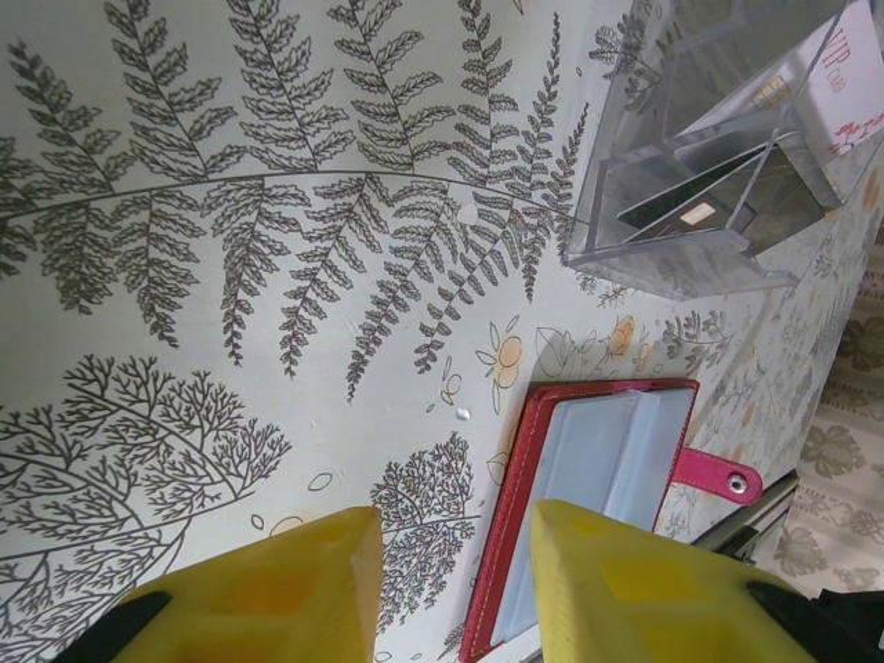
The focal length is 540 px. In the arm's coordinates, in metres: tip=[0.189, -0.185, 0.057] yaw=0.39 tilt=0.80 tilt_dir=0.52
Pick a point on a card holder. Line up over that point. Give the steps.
Card holder: at (597, 445)
Going straight down, the gripper lands at: (316, 437)
Error right in the picture ~ 0.114 m
Error up in the picture ~ -0.050 m
Picture right, in the arm's axes = (cos(yaw), sin(yaw)) = (cos(0.39), sin(0.39)) = (0.925, 0.380)
Picture up, in the arm's axes = (-sin(yaw), cos(yaw)) = (-0.380, 0.925)
Move = error right * picture right + error up * picture up = 0.114 * (0.925, 0.380) + (-0.050) * (-0.380, 0.925) = (0.124, -0.003) m
Target = tip + move = (0.189, -0.185) + (0.124, -0.003) = (0.313, -0.188) m
Length of the move = sqrt(0.124**2 + (-0.003)**2) = 0.124 m
Lined up already (within 0.02 m)? 0.124 >= 0.02, so no
